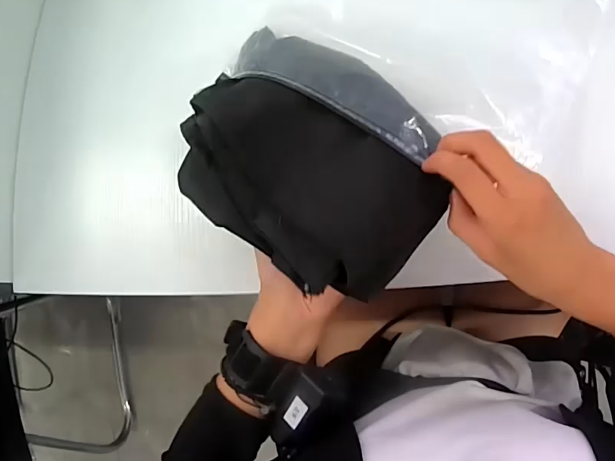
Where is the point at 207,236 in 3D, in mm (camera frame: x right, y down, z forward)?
(-85, 6, 392)

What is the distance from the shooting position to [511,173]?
24.4 cm

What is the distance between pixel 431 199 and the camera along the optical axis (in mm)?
297

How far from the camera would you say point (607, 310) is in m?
0.24

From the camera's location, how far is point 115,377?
3.696ft

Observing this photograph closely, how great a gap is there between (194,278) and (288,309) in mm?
111

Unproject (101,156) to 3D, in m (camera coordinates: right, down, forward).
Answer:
(-0.205, -0.069, 0.427)

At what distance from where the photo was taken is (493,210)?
0.802ft

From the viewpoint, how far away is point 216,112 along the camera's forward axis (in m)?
0.31

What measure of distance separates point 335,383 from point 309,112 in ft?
0.60

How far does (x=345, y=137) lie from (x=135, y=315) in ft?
3.27

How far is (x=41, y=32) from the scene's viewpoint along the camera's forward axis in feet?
1.54

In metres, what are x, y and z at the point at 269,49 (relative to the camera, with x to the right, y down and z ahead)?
(-0.033, -0.142, 0.352)

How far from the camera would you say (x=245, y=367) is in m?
0.32

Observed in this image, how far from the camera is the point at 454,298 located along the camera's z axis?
0.61 metres
